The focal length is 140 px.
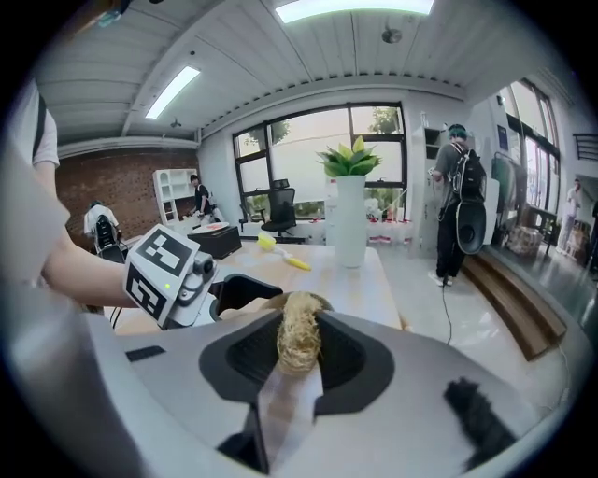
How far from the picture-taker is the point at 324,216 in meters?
2.851

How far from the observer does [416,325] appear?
903 millimetres

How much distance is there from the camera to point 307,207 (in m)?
2.903

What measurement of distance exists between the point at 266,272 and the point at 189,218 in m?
3.171

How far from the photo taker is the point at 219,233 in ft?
1.596

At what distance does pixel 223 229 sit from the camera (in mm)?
527

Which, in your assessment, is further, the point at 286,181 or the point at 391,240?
the point at 286,181

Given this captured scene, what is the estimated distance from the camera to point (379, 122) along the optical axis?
187.6 cm

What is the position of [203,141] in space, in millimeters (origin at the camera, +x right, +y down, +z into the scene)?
(-2526, -2543, 2729)

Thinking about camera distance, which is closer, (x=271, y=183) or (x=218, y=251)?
(x=218, y=251)

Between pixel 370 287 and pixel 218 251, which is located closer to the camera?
pixel 370 287

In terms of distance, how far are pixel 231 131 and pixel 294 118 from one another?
1517mm

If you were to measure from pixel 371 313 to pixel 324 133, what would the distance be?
2.969 m

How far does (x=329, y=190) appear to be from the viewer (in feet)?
6.985

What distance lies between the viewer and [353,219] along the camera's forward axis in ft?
1.088

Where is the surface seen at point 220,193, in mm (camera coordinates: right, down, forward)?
(-1999, -1158, 3112)

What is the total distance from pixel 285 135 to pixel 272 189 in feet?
3.793

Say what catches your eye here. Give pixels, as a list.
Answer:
- scrubber (299, 337)
